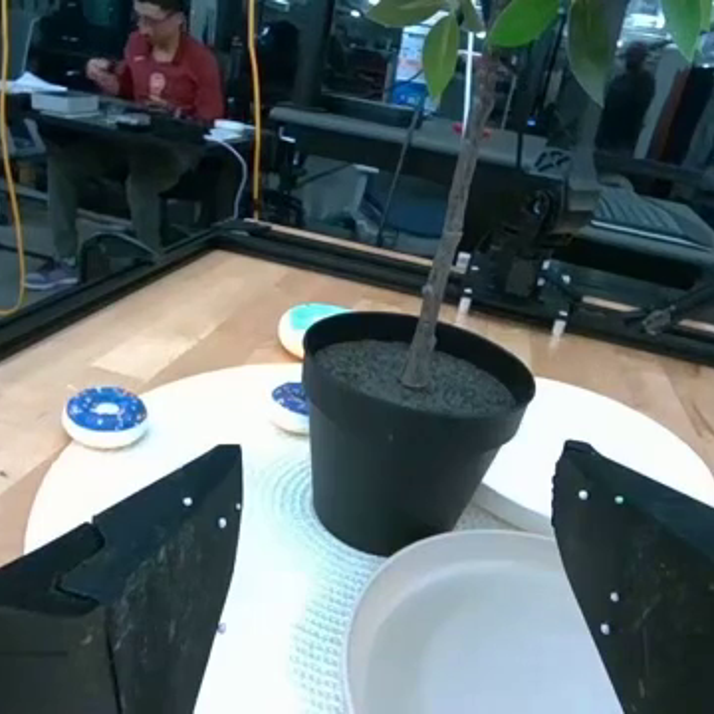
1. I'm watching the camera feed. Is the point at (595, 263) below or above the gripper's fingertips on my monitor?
above
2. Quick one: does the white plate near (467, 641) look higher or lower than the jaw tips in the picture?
lower
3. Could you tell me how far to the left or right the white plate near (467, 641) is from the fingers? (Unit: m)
right: 0.046
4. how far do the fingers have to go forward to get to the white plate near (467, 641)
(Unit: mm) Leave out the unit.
136
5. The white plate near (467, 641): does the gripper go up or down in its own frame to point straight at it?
down
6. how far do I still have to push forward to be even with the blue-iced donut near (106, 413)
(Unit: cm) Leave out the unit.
25.7
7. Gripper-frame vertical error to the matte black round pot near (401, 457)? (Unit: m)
down: 0.088
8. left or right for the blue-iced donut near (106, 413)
left
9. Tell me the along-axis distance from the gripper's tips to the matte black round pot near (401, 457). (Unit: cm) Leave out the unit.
17.1
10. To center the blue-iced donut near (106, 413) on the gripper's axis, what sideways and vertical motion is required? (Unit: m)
left: 0.154; down: 0.105
